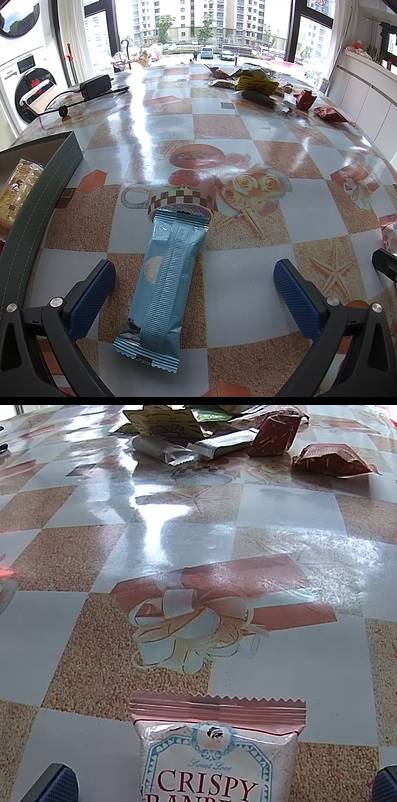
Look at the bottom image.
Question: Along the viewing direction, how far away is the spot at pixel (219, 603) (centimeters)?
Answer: 15.9

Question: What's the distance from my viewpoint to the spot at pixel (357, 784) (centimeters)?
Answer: 9.7

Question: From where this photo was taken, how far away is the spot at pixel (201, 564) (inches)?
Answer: 7.1

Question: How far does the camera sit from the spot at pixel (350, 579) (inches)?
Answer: 6.6

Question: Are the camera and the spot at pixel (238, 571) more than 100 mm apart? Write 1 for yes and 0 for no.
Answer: 1

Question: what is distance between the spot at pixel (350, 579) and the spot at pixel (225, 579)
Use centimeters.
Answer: 6.3

